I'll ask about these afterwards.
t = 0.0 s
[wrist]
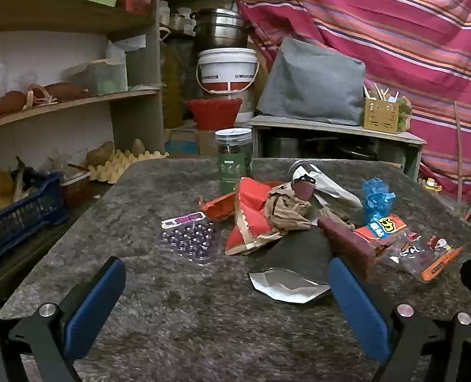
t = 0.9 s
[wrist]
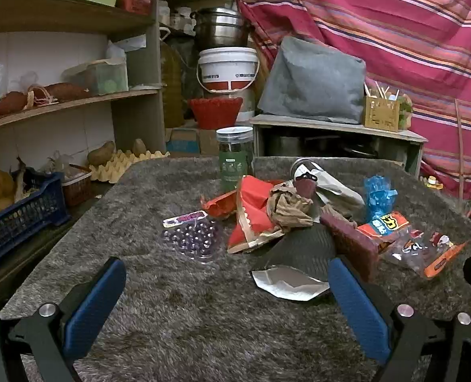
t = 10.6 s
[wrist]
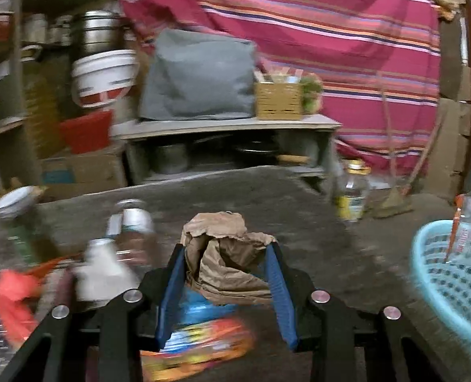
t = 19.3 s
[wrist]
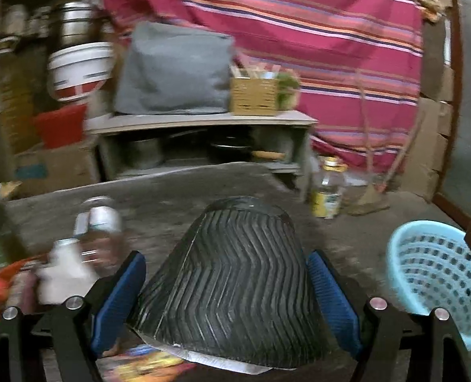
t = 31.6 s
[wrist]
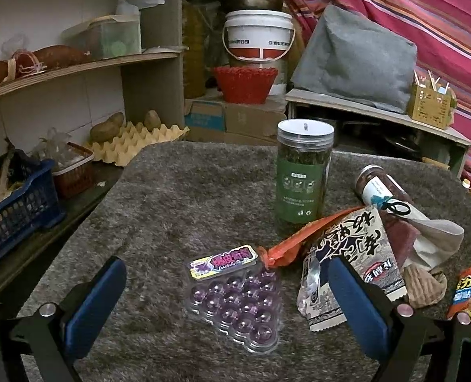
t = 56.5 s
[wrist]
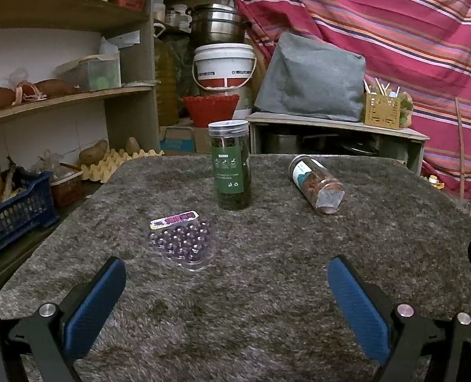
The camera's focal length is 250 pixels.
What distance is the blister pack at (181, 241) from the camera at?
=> About 28.6 cm.
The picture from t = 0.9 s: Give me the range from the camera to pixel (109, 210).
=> About 39.6 cm.
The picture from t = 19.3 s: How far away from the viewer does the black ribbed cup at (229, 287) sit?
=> About 8.8 cm.
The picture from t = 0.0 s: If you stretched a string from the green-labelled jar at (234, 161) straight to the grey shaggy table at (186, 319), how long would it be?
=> About 24.4 cm.
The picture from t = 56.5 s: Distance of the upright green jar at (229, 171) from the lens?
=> About 35.4 cm.
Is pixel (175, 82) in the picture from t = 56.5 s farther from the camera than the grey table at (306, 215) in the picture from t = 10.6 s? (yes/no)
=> Yes.
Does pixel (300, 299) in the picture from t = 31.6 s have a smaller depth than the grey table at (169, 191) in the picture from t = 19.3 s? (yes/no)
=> Yes.
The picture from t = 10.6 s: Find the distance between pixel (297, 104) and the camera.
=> About 79.6 cm.
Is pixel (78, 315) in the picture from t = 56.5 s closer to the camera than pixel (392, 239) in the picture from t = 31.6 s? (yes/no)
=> Yes.
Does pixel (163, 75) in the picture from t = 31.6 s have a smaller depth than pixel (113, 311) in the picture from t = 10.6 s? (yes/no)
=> No.
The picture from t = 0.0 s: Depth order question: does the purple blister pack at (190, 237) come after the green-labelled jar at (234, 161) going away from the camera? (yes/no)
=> No.
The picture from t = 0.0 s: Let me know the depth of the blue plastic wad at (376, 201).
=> About 32.5 cm.
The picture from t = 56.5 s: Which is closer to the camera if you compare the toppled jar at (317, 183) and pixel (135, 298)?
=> Pixel (135, 298).
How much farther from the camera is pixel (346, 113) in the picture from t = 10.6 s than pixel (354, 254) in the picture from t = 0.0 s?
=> 97.6 cm.
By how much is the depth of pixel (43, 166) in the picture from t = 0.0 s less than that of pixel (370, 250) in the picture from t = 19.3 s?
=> 41.3 cm.
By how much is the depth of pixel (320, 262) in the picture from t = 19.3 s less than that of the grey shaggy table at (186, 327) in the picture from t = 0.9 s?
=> 9.5 cm.
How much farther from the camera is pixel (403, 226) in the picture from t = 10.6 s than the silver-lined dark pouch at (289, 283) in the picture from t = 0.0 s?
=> 88.5 cm.
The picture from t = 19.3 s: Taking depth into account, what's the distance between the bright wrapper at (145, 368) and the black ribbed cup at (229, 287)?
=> About 13.9 cm.
